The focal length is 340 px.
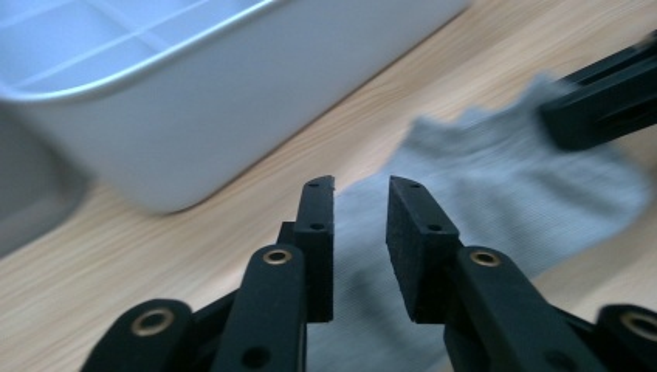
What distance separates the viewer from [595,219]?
0.130 m

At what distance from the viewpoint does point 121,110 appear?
4.53 inches

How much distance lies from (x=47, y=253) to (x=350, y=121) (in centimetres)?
16.9

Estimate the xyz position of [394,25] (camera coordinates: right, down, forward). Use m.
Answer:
(0.040, -0.097, 0.203)

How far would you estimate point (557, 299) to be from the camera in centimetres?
12.7

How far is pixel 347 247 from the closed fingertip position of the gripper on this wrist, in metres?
0.020

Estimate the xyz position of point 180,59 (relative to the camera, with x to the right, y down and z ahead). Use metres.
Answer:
(-0.052, -0.045, 0.118)

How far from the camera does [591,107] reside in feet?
0.403

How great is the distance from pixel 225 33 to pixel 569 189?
148 mm

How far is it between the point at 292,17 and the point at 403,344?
0.436 feet

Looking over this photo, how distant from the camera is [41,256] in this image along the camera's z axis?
16.1cm

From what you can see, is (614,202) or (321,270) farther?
(614,202)

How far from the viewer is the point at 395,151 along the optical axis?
178mm

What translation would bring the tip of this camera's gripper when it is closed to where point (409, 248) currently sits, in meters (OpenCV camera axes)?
(0.009, 0.007, -0.038)

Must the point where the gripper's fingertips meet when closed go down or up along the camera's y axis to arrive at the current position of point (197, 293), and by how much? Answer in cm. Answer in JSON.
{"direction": "down", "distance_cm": 3.8}

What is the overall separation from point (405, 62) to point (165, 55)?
0.536 ft

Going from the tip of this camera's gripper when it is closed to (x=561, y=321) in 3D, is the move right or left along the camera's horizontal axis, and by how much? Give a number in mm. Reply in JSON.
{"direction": "right", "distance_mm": 26}

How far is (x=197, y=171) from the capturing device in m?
0.156

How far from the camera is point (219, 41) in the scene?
0.409 feet

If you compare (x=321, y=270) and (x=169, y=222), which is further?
(x=169, y=222)

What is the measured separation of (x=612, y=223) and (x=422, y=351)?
3.68 inches

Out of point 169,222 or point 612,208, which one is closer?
point 612,208

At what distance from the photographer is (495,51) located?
227mm

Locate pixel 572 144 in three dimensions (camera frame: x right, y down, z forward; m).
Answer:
(0.096, -0.016, 0.132)

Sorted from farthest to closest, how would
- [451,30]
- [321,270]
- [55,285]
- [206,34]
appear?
1. [451,30]
2. [55,285]
3. [206,34]
4. [321,270]

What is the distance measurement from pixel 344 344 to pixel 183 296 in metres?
0.072

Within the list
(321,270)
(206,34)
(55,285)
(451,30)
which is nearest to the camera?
(321,270)
